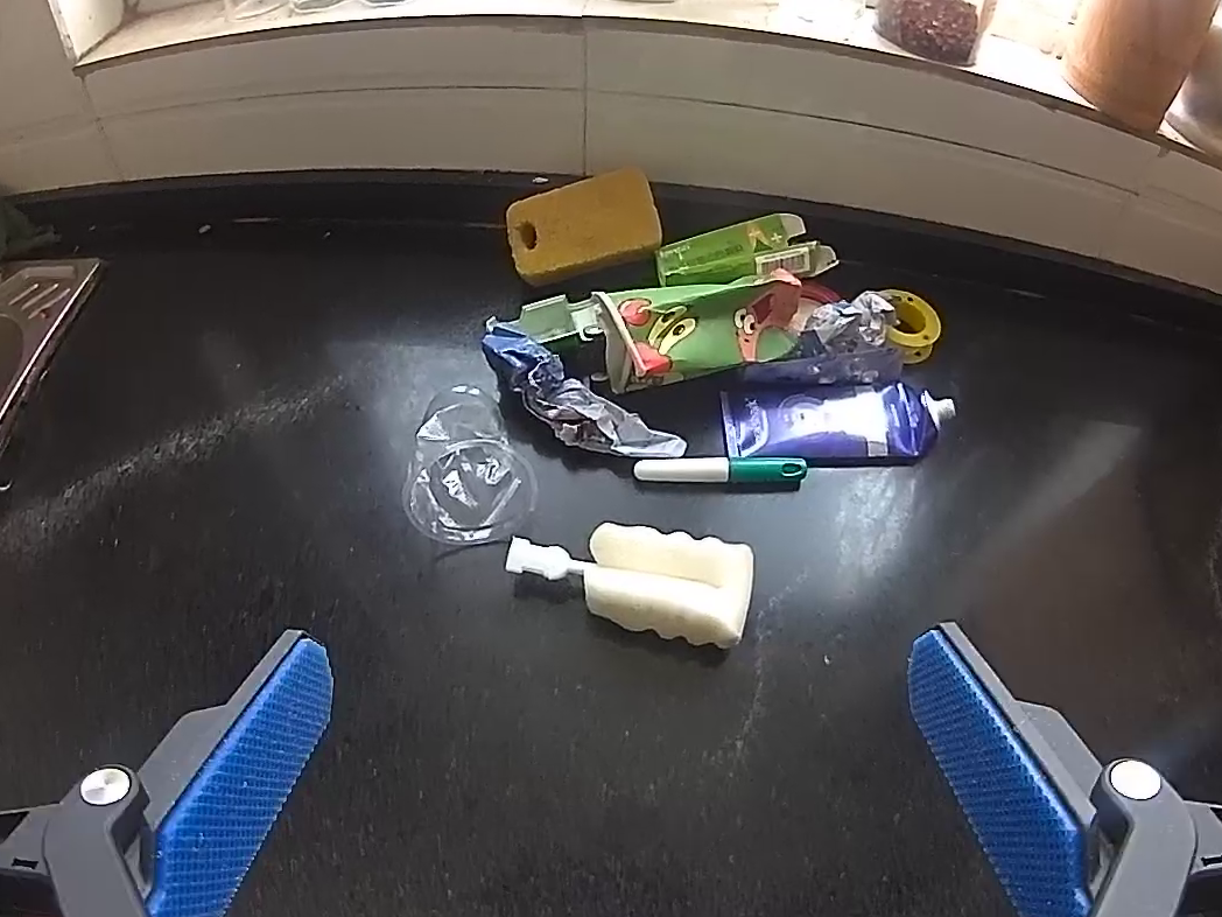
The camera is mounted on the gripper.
### Panning which way, right or left, would carry the purple tube out of view before it ever reaches the centre?
Left

### Sweeping the purple tube farther from the yellow sponge: fingers go on which side of the purple tube, right or left, in the camera view?
Left

### Splitting the image down the middle, would the left piece hold less or more of the yellow tape roll than the right piece?
Less

### If one arm comes in from the left edge of the photo and another from the right, which arm is farther from the yellow tape roll, right or left?
Left

### Which edge of the photo, left or right, is the wooden utensil holder at (1142,27) nearer to?
Right

